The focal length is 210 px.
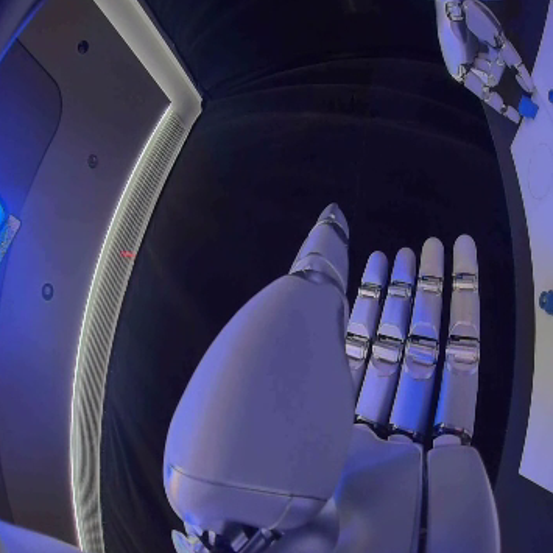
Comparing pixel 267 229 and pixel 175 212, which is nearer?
pixel 267 229

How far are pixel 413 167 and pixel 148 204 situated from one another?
1.43 metres

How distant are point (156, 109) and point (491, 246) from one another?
6.297 ft

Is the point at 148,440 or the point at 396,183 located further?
the point at 148,440

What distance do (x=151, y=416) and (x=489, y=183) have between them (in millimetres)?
1384

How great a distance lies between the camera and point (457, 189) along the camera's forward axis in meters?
0.46

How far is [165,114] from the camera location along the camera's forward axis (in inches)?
52.02

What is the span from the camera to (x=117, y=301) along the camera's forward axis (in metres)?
1.09

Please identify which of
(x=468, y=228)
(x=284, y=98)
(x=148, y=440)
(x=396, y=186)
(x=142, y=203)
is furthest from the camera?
(x=142, y=203)

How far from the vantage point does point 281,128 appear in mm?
877

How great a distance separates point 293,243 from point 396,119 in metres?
0.53

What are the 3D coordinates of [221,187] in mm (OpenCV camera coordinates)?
(-249, -319, 932)

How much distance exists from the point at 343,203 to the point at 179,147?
4.355 ft

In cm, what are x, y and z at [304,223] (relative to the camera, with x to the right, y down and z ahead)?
(8.5, -13.2, 65.6)

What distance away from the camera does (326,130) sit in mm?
749

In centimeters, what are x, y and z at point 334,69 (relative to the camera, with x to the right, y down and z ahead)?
(25.2, -84.3, 87.0)

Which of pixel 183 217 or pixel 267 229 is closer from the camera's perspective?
pixel 267 229

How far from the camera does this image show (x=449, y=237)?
0.44m

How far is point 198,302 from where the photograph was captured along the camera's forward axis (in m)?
0.78

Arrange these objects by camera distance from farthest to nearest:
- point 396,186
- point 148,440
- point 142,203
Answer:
point 142,203, point 148,440, point 396,186

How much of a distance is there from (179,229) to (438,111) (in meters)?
1.17

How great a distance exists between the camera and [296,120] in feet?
2.79

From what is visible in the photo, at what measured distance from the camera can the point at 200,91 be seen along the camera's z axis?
146.5 cm
